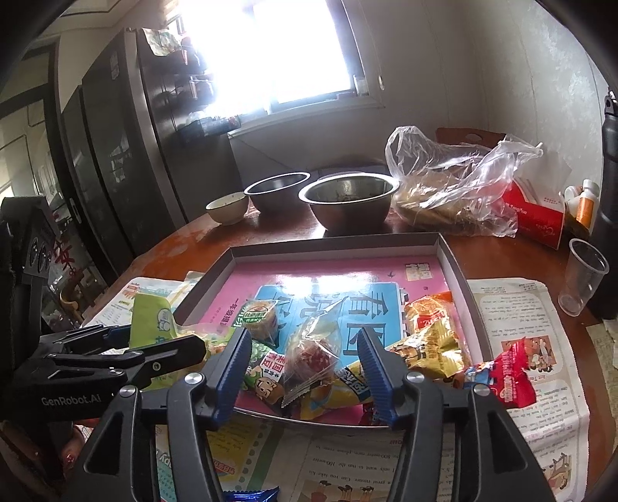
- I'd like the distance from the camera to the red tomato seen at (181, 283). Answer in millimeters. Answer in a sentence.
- I don't see the red tomato anywhere in the frame.
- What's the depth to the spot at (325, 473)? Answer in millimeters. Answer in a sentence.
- From where the picture was taken, the spot at (325, 473) is about 119 millimeters away.
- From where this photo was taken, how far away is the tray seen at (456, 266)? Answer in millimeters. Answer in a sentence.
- Measured from the camera, the tray seen at (456, 266) is 211 millimeters away.
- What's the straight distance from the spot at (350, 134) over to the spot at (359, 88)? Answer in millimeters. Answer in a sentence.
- The distance separating the spot at (350, 134) and the spot at (359, 88) is roughly 288 millimeters.
